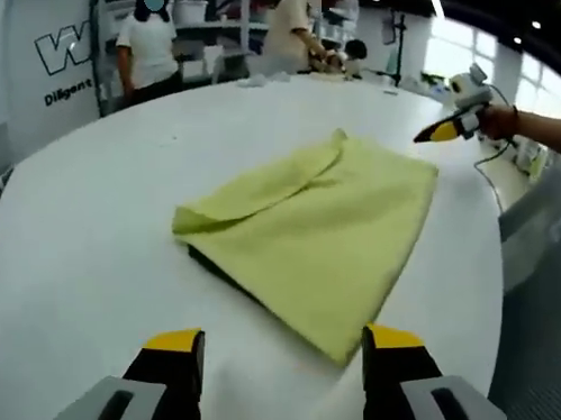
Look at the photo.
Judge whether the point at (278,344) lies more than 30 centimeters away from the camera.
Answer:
no
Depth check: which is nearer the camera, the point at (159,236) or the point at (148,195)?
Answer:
point at (159,236)
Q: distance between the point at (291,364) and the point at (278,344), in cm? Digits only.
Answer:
1.8
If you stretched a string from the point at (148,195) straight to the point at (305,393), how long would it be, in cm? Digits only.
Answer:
28.2
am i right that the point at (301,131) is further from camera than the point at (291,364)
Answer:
yes
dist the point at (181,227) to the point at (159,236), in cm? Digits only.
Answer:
3.1
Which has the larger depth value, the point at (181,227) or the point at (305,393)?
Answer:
point at (181,227)
